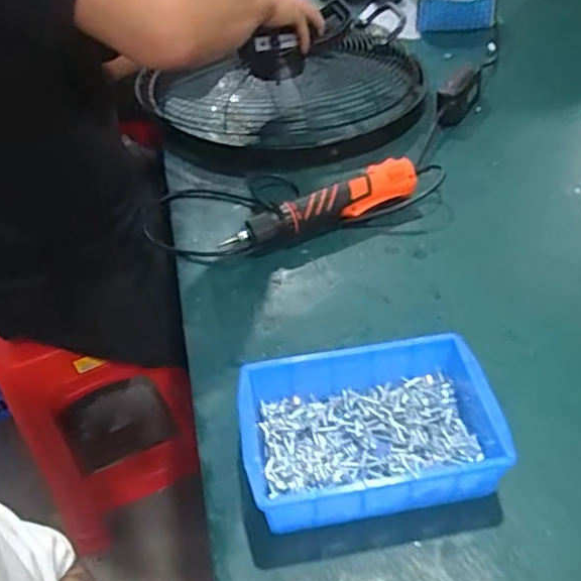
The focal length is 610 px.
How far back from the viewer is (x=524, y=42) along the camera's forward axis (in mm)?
1117

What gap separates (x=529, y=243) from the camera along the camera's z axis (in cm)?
70.1

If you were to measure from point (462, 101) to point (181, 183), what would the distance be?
430mm

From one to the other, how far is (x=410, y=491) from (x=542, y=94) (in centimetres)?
76.8

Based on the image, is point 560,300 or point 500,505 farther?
point 560,300

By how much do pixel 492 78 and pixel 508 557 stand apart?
0.799m

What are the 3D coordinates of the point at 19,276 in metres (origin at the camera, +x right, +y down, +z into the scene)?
(-0.390, -0.018, 0.897)

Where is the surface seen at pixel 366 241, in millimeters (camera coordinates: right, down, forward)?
(91, -57, 720)

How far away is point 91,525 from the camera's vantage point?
3.828ft

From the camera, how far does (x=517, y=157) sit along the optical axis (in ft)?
2.743

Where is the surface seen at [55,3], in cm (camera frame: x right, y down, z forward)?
(-26.4, -32.2, 72.1)

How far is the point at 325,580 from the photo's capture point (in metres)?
0.431

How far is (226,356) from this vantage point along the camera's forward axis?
0.593m

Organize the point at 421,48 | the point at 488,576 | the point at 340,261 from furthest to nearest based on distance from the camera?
the point at 421,48 > the point at 340,261 > the point at 488,576

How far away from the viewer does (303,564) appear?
0.441 metres

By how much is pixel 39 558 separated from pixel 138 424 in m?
1.143

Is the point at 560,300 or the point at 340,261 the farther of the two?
the point at 340,261

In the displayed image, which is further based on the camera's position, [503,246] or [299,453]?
[503,246]

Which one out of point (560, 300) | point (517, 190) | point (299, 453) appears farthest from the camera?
point (517, 190)

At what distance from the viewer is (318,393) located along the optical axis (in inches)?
20.83

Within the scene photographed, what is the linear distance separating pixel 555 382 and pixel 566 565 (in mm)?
183

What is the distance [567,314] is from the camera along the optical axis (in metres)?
0.619

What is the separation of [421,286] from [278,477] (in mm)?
284
